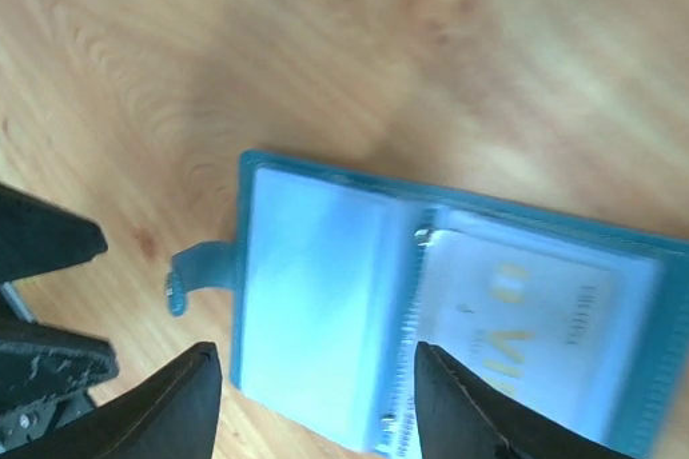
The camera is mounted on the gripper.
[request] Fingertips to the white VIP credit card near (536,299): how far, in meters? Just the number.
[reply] 0.072
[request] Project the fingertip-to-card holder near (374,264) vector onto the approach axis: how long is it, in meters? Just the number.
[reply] 0.047
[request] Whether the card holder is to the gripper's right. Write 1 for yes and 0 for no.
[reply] 1
